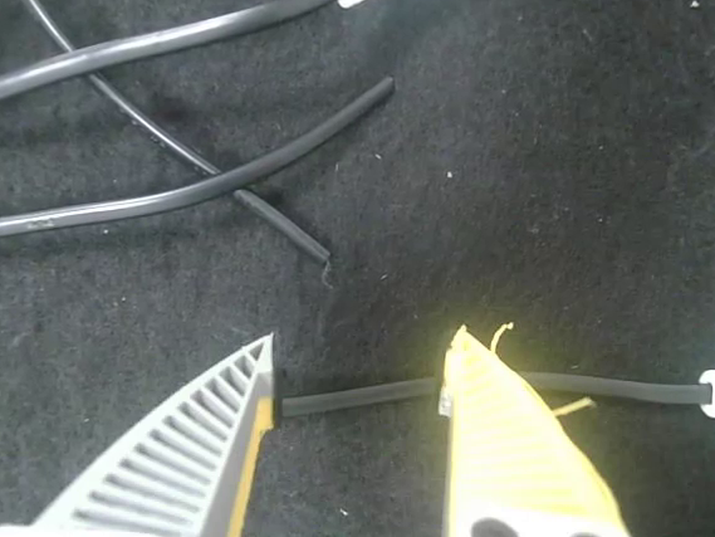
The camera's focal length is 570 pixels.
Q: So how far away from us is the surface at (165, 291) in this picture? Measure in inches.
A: 5.9
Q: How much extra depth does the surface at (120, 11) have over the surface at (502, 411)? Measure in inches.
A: 1.7
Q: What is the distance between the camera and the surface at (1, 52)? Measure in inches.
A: 5.8
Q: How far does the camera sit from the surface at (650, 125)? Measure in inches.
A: 6.1
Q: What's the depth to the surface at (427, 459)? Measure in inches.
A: 5.9
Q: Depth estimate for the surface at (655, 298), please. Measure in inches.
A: 6.1
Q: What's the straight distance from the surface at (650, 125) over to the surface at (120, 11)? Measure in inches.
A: 5.6
